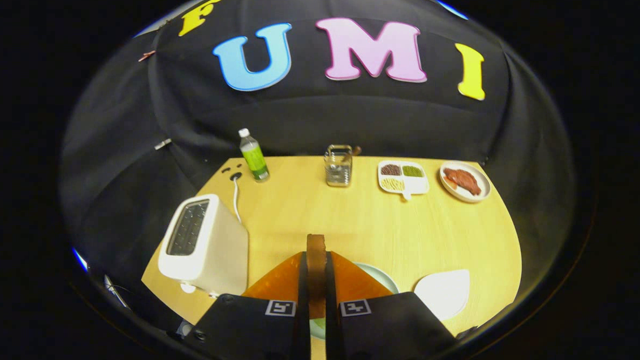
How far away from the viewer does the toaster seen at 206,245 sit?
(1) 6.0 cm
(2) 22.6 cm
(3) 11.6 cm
2
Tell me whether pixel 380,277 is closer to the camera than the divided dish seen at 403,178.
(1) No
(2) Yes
2
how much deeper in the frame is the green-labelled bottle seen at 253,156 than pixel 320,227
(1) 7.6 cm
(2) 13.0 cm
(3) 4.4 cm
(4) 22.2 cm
2
